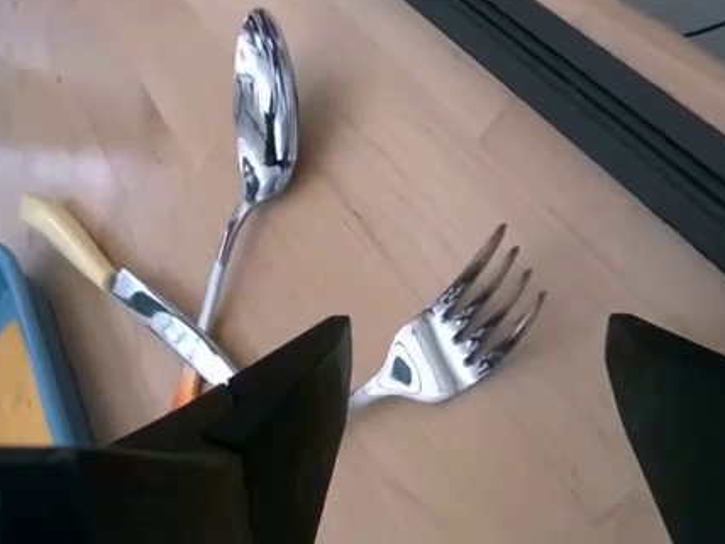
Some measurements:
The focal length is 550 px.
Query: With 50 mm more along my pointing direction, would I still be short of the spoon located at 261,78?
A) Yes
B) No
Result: A) Yes
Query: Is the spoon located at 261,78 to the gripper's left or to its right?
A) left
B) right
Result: A) left
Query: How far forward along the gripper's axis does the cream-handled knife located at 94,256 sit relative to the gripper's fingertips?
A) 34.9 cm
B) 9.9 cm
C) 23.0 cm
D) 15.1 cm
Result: D) 15.1 cm
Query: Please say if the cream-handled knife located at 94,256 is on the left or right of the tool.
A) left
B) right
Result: A) left
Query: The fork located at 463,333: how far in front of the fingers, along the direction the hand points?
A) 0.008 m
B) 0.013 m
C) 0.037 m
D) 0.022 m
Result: C) 0.037 m
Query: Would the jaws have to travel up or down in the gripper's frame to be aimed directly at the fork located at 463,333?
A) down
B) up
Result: A) down
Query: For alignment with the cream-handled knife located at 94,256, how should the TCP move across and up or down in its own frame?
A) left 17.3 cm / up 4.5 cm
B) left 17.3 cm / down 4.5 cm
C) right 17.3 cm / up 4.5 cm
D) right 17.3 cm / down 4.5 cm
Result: B) left 17.3 cm / down 4.5 cm
